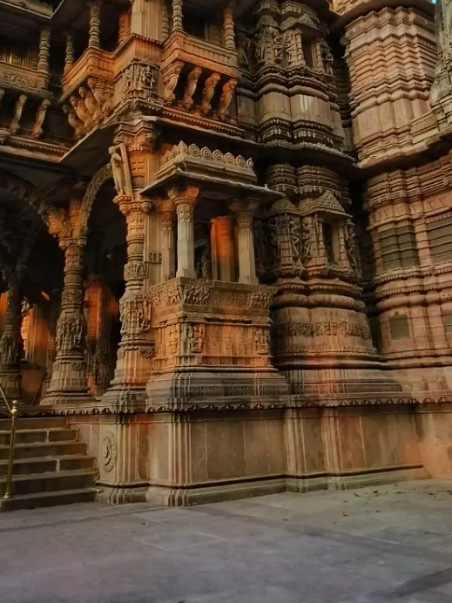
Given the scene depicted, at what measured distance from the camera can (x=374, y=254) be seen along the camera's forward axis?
16.5 m

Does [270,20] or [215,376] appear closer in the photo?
[215,376]

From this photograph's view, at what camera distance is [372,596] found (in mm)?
5631

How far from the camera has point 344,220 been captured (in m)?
15.5

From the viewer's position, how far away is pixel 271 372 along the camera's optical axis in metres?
12.9

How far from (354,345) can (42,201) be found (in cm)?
935

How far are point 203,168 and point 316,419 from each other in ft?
18.2

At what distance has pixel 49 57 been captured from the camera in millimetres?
16447

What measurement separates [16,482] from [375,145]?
38.6ft

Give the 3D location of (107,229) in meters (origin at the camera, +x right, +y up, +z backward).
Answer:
(-3.73, 2.32, -18.98)

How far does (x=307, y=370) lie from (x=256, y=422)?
2121 mm

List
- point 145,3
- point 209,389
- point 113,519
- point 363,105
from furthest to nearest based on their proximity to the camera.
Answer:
point 363,105 > point 145,3 > point 209,389 > point 113,519

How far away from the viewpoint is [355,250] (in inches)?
623

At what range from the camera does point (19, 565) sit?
702 cm

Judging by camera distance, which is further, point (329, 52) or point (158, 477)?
point (329, 52)

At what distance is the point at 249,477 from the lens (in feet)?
39.8

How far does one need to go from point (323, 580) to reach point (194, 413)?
5529 millimetres

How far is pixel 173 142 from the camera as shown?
1391 centimetres

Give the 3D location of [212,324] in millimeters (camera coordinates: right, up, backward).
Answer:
(-282, -344, -12213)

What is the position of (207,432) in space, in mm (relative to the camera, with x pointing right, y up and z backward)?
(-344, -2177, -11647)

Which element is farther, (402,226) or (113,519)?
(402,226)

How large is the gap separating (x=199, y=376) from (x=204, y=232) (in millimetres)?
8693

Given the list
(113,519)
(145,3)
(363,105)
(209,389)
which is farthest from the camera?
(363,105)
